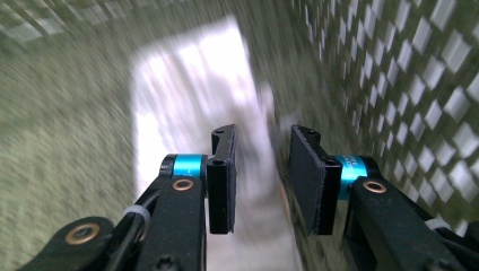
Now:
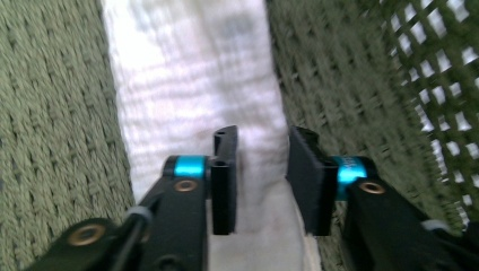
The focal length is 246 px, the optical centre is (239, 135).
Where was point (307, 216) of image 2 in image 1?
on the gripper
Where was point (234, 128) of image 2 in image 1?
moved
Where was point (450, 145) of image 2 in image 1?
out of view
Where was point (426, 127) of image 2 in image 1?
out of view
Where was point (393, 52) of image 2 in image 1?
hidden
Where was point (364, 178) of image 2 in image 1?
on the gripper
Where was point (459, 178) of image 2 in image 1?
out of view
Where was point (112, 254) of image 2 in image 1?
on the gripper
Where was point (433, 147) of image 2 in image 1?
out of view
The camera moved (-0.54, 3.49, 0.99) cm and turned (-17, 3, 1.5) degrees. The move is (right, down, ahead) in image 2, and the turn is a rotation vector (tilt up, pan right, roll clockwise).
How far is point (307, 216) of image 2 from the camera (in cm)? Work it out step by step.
Match in image 1: it moves with the camera, so can't triangulate
Depth ≈ 8.2 cm
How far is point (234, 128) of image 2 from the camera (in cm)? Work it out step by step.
Match in image 1: it moved, so can't triangulate
Depth ≈ 10.3 cm
